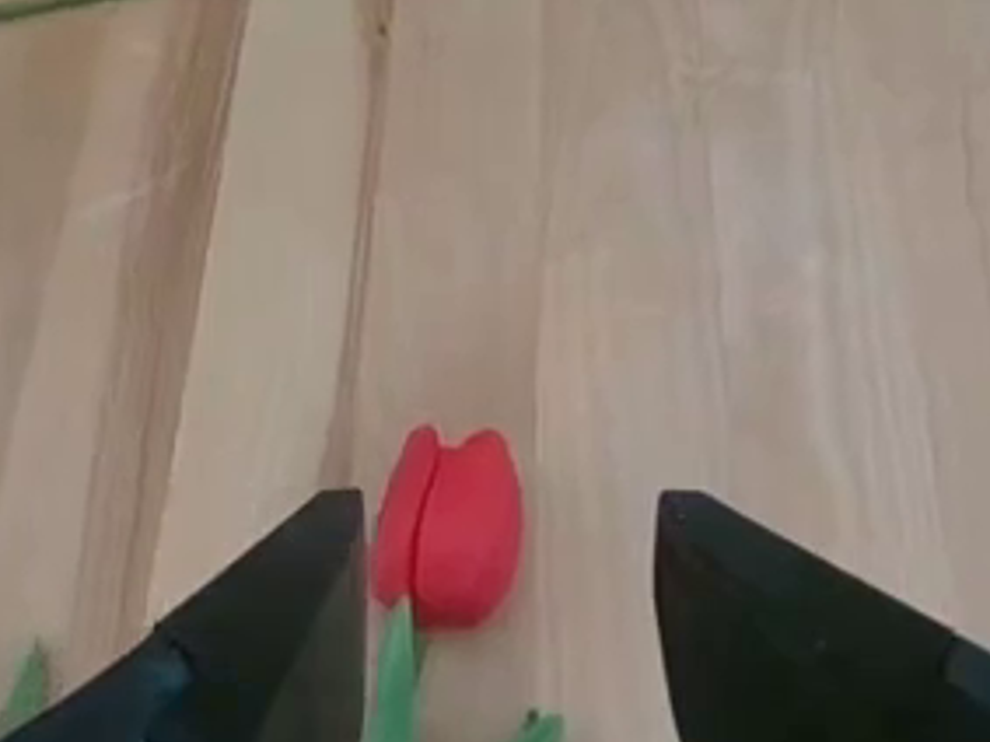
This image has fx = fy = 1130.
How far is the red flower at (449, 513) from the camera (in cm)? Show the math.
Physical span ≈ 3.8 cm
Endpoints: (444, 625), (453, 450)
Span in pixels = √((453 − 444)² + (625 − 450)²) = 175 px
Distance from the camera = focal length × physical span ÷ span in pixels = 1130 × 3.8 ÷ 175 = 24.5 cm
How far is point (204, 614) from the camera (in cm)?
7.6
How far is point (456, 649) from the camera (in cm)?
26.2
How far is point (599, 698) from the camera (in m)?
0.25
